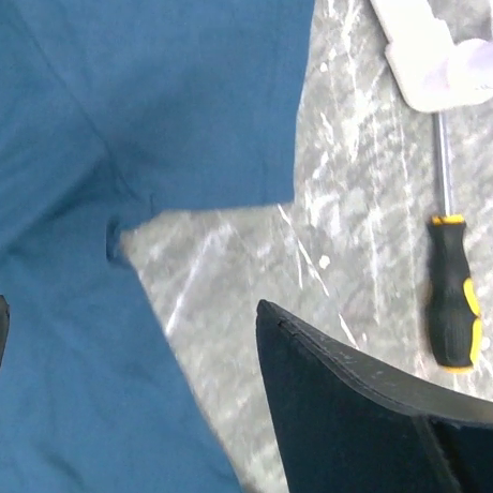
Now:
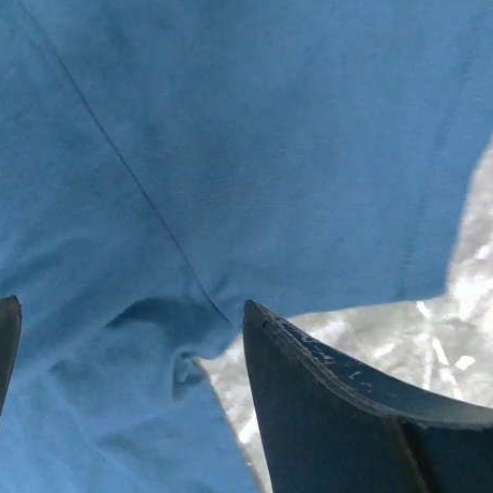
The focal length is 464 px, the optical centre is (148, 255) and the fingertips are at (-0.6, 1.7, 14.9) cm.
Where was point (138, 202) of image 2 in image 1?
[79, 119]
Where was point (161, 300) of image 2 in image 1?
[96, 192]
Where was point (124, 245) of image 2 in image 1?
[70, 153]
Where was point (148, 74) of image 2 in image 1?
[84, 44]
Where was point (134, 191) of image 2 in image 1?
[77, 112]
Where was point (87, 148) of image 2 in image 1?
[46, 86]
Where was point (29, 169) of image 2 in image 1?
[8, 103]
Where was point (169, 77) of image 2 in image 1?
[97, 46]
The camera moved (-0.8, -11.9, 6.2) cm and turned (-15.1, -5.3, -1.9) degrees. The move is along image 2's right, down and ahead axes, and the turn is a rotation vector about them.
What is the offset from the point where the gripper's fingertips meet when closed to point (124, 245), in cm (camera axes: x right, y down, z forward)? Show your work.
In image 1: (70, 153)
Lens distortion: small
With the camera's turn undone = (70, 153) rotated by (15.1, 5.3, 1.9) degrees = (114, 13)
Disparity in y = 13 - 245 = -232 px
Pixels from centre = 13 - 255 = -242 px
Depth = (focal length * move down - pixels from centre * move ahead) / disparity = (464 * (-11.9) - (-242) * 6.2) / (-232) = (-5521.6 - (-1500.4)) / (-232) = -4021.2 / (-232) = 17.3 cm
Right of the camera = (x - centre x) * depth / focal length = (124 - 148) * 17.3 / 464 = -0.9 cm
Down from the camera = (y - centre y) * depth / focal length = (245 - 255) * 17.3 / 464 = -0.4 cm
Offset = (right, down, depth) - fingertips = (-0.9, -0.4, 17.3) - (-0.6, 1.7, 14.9) = (-0.3, -2.1, 2.4) cm
If I closed now, would that point be between the fingertips? no
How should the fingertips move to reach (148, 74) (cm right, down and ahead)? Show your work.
In image 1: (84, 44)
Lens distortion: small
With the camera's turn undone = (84, 44) rotated by (15.1, 5.3, 1.9) degrees = (130, -127)
Disparity in y = -127 - 74 = -201 px
Pixels from centre = -127 - 255 = -382 px
Depth = (focal length * move down - pixels from centre * move ahead) / disparity = (464 * (-11.9) - (-382) * 6.2) / (-201) = (-5521.6 - (-2368.4)) / (-201) = -3153.2 / (-201) = 15.7 cm
Right of the camera = (x - centre x) * depth / focal length = (148 - 148) * 15.7 / 464 = 0.0 cm
Down from the camera = (y - centre y) * depth / focal length = (74 - 255) * 15.7 / 464 = -6.1 cm
Offset = (right, down, depth) - fingertips = (0.0, -6.1, 15.7) - (-0.6, 1.7, 14.9) = (0.6, -7.8, 0.8) cm
If I closed now, would that point be between the fingertips? no
